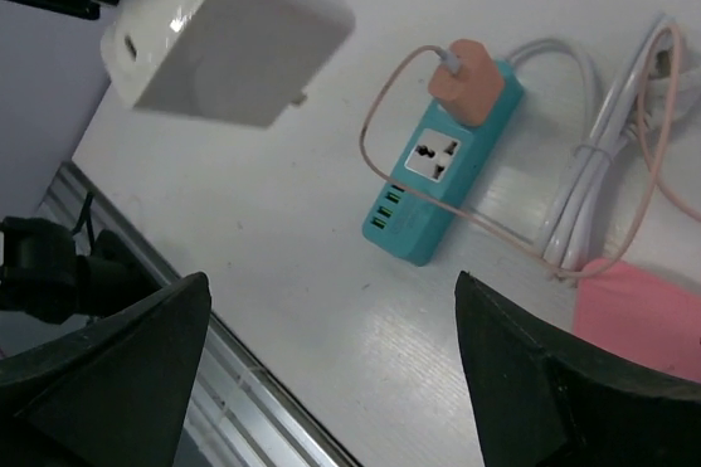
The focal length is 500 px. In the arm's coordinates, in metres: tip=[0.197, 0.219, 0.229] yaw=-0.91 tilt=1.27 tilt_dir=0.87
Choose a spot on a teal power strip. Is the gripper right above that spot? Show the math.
Teal power strip: at (444, 156)
Spot straight below the gripper: (530, 342)
Offset right in the image ≈ -0.036 m
Offset up in the image ≈ 0.129 m
Image right, in the arm's axes = (cos(yaw), sin(yaw)) = (cos(-0.91), sin(-0.91)) = (0.614, -0.790)
Image up, in the arm's axes = (-sin(yaw), cos(yaw)) = (0.790, 0.614)
Move = offset right * image right + offset up * image up = -0.036 * (0.614, -0.790) + 0.129 * (0.790, 0.614) = (0.080, 0.108) m
Goal = tip + move = (0.197, 0.219) + (0.080, 0.108) = (0.277, 0.327) m
Distance to move = sqrt(0.080^2 + 0.108^2) = 0.134 m
Lined up (within 0.02 m)? 0.134 >= 0.02, so no
